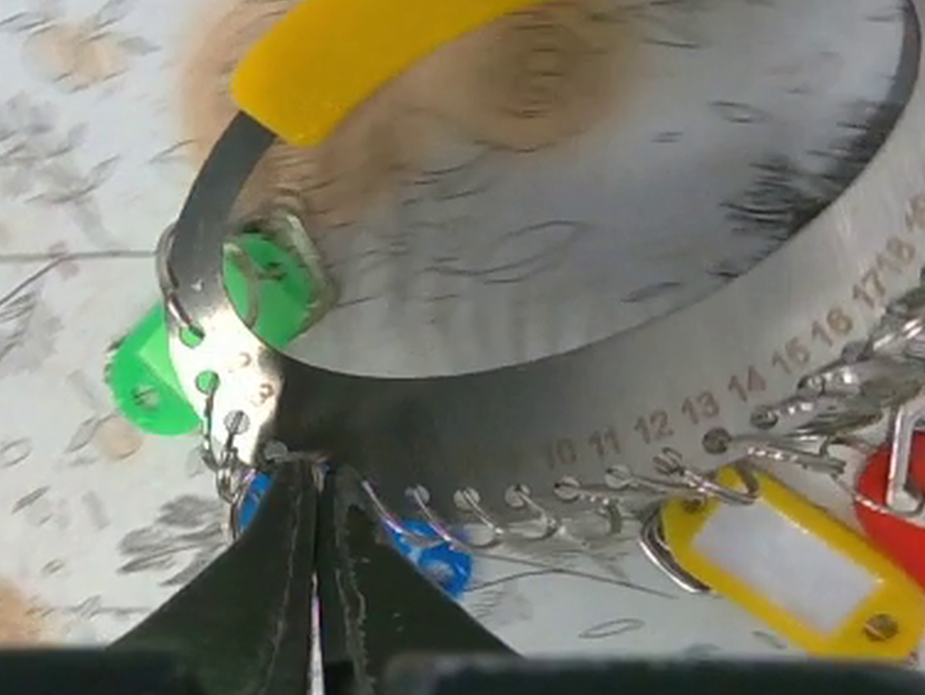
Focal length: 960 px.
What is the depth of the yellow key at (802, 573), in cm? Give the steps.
Real span ≈ 4.5 cm
Opposite edges: (702, 505), (913, 648)
Apparent span = sqrt((913 - 702)^2 + (648 - 505)^2) = 255 px
Distance = focal length * real span / apparent span = 960 * 4.5 / 255 = 16.9 cm
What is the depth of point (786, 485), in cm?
16.0
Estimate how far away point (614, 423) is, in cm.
15.9
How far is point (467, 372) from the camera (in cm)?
17.7
